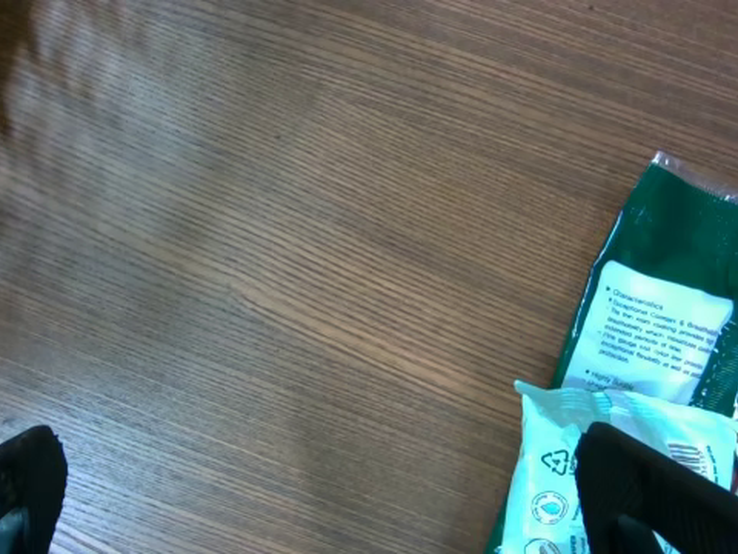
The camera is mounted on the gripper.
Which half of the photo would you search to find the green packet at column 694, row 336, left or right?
right
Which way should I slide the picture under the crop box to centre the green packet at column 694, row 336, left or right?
left
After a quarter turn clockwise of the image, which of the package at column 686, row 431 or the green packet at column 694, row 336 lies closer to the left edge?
the package
